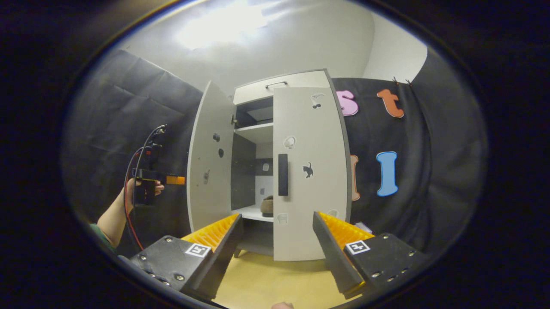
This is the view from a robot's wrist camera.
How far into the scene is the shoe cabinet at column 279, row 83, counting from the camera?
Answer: Maybe 0.494 m.
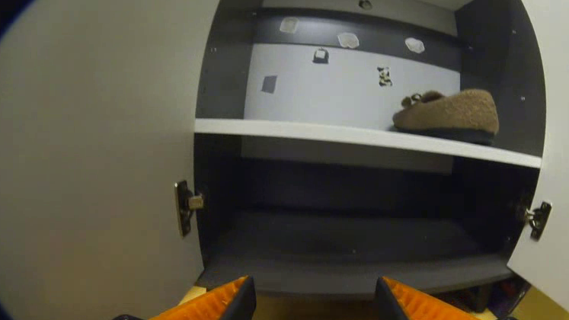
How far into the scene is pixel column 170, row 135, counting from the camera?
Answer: Maybe 0.203 m.
